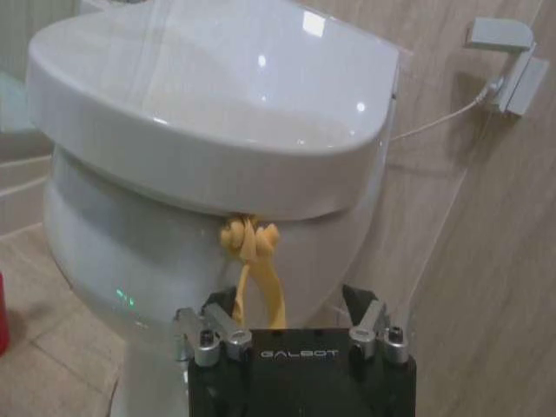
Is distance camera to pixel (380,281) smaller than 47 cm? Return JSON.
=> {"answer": false}
